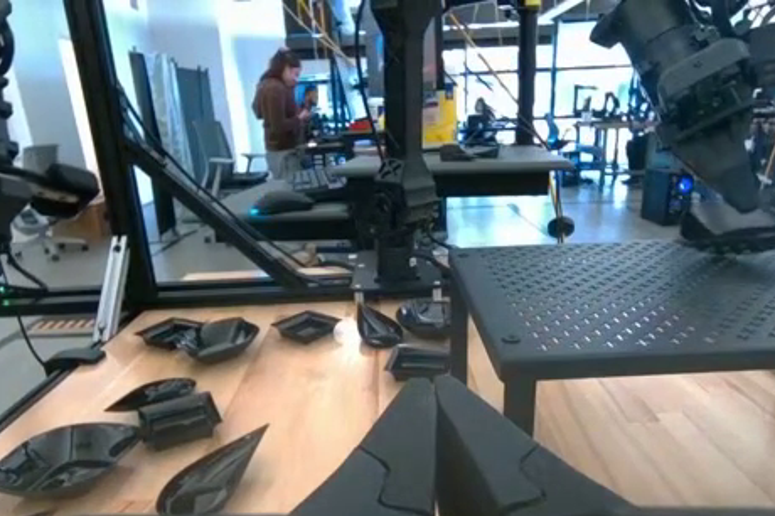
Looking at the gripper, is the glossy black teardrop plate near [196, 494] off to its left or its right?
left
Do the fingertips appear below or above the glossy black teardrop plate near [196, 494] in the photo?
above
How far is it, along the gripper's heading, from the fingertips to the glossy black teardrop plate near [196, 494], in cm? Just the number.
20.2
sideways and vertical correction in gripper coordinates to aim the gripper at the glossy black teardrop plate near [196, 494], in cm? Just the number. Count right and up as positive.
-13.5, -19.1
